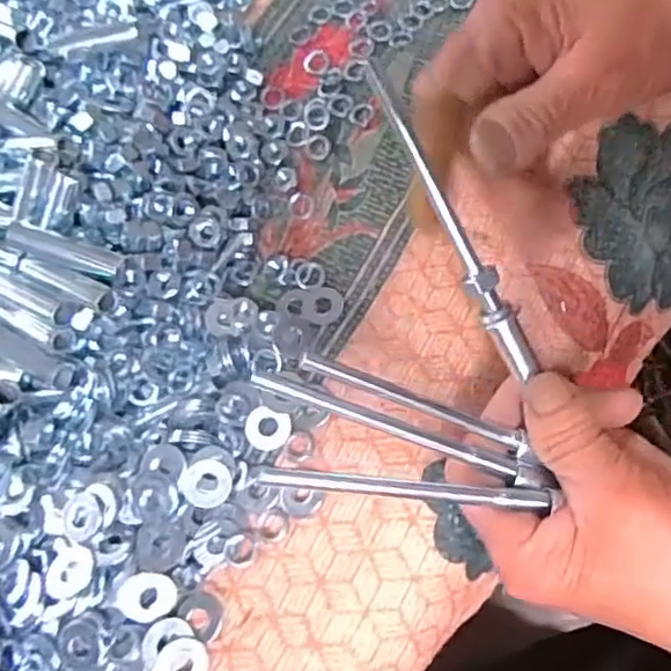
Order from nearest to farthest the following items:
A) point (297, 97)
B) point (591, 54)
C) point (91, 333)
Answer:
point (591, 54)
point (91, 333)
point (297, 97)

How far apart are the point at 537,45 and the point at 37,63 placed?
239 mm

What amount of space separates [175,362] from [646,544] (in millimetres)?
203

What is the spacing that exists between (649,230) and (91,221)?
0.249 m

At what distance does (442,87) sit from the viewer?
23.8 centimetres

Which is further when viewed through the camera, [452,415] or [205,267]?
[205,267]

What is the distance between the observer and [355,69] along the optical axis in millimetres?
348

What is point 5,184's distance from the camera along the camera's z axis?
32.7cm

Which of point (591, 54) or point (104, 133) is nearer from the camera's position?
point (591, 54)

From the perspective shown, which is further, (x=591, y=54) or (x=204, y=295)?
(x=204, y=295)

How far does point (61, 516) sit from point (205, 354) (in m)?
0.084

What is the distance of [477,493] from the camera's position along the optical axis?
23.1cm

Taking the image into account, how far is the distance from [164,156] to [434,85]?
14.6 cm

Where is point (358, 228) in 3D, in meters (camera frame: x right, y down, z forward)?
(0.012, -0.051, 0.327)

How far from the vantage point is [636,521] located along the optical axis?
21.1 cm

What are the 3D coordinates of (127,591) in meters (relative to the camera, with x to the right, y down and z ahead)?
(-0.078, 0.099, 0.292)

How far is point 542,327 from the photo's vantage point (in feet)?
0.943

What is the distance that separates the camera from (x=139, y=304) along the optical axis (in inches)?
12.39

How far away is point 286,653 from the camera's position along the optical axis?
0.274 m

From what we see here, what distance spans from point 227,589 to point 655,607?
0.540ft

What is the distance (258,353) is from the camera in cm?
31.0

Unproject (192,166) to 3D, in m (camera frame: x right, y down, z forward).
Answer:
(-0.064, -0.080, 0.335)

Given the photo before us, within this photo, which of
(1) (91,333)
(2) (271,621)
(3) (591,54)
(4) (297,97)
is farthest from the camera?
(4) (297,97)
